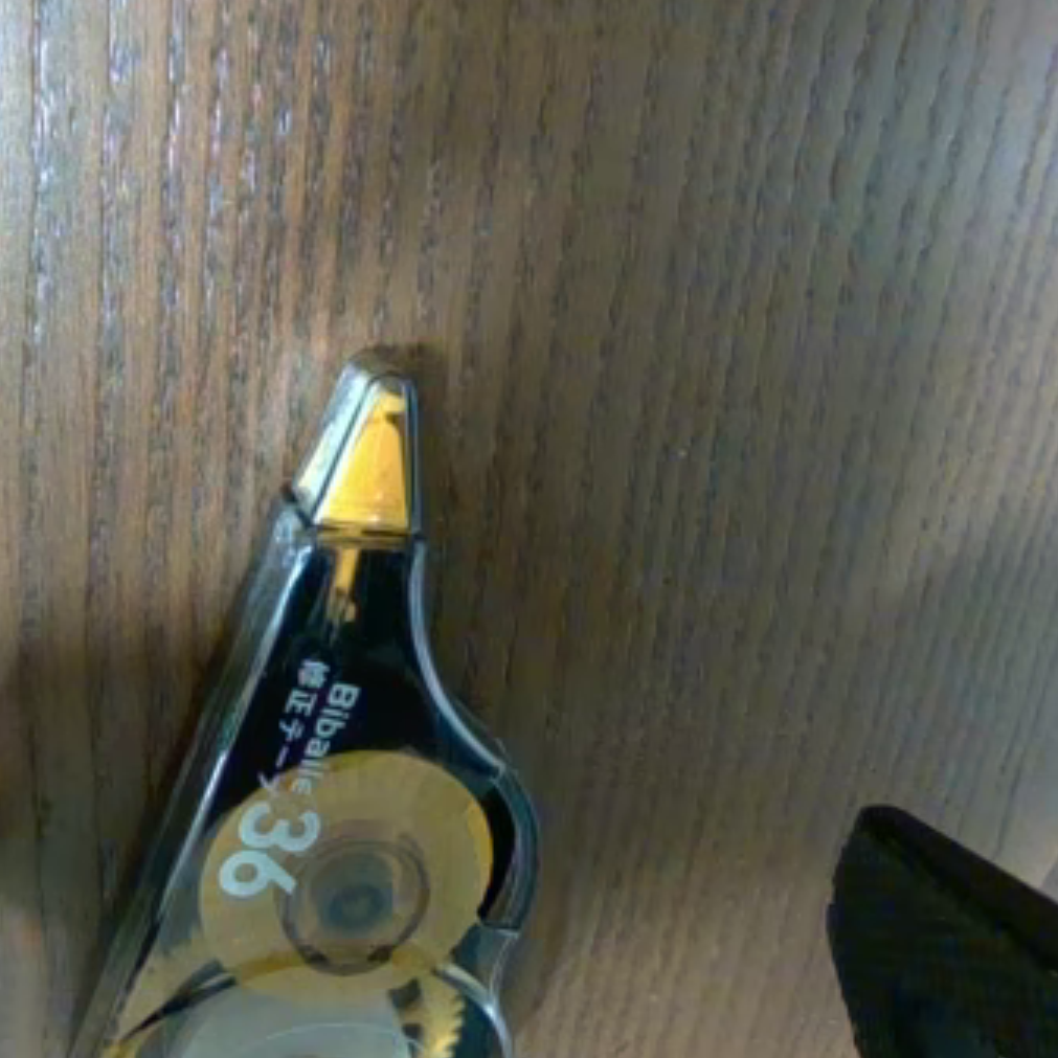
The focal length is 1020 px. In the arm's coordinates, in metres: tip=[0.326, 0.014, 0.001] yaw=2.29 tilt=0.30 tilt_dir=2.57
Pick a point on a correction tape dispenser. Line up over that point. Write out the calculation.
Correction tape dispenser: at (331, 849)
Where the gripper would land: (381, 840)
Error right in the image ≈ -0.005 m
Error up in the image ≈ 0.000 m
Image right, in the arm's axes = (cos(yaw), sin(yaw)) = (cos(2.29), sin(2.29)) = (-0.659, 0.752)
Image up, in the arm's axes = (-sin(yaw), cos(yaw)) = (-0.752, -0.659)
Move = error right × image right + error up × image up = -0.005 × (-0.659, 0.752) + 0.000 × (-0.752, -0.659) = (0.003, -0.004) m
Goal = tip + move = (0.326, 0.014) + (0.003, -0.004) = (0.329, 0.010) m
Distance to move = √(0.003² + (-0.004)²) = 0.005 m
Already lined up (within 0.02 m)? 0.005 < 0.02, so yes
